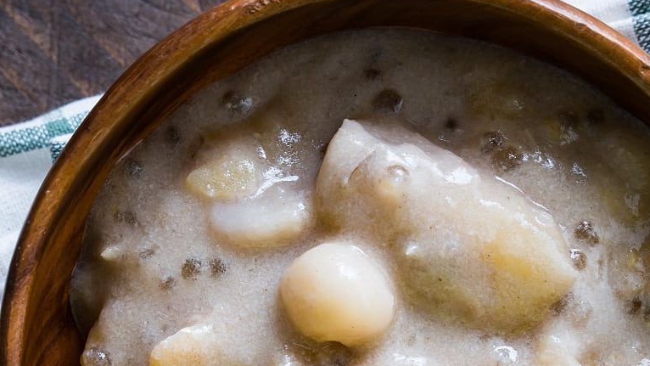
open gripper how much for the banana slice @ [445, 226], in cm? A rough figure will do. Leave out the unit.
2

how big is the banana slice @ [445, 226] lengthwise
Measure in cm. A rough figure will do. Leave out the unit.
5

